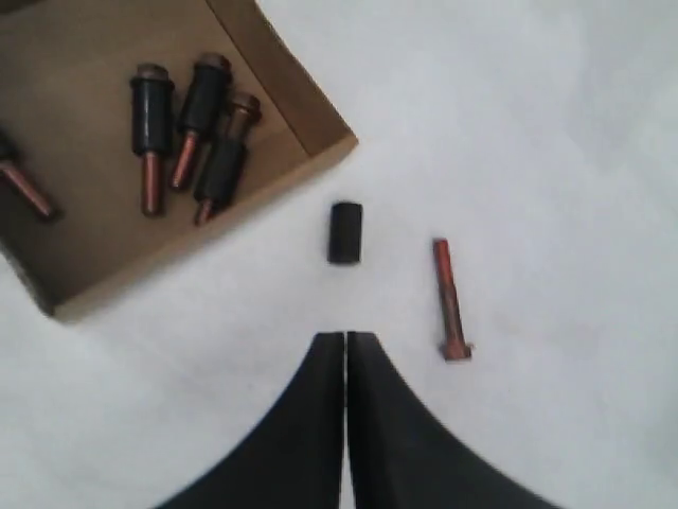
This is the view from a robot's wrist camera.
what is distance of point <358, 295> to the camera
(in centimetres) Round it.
30cm

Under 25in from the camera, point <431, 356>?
Yes

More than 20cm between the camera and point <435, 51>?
Yes

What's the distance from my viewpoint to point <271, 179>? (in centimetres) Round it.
29cm

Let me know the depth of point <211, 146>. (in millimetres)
272mm

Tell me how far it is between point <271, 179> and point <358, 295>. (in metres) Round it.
0.08m

